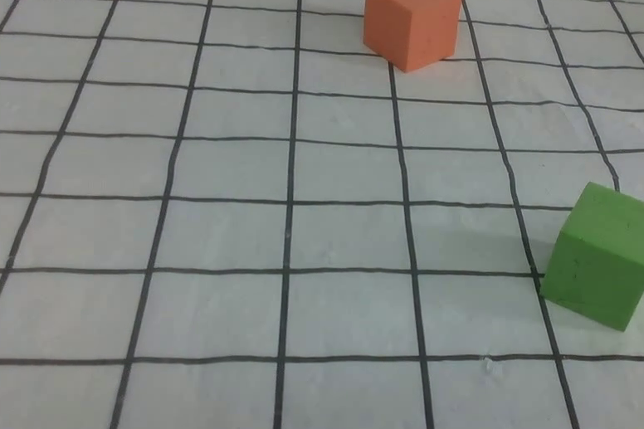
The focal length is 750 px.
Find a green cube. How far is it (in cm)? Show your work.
Location: (617, 227)
Opposite edges: (579, 313), (631, 197)
Size in pixels = sqrt((631 - 579)^2 + (313 - 197)^2) = 127 px
Actual size: about 4.7 cm
Distance from the camera = focal length * actual size / size in pixels = 750 * 4.7 / 127 = 27.8 cm
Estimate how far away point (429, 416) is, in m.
0.240
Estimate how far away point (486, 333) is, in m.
0.267
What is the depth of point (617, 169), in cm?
34.6
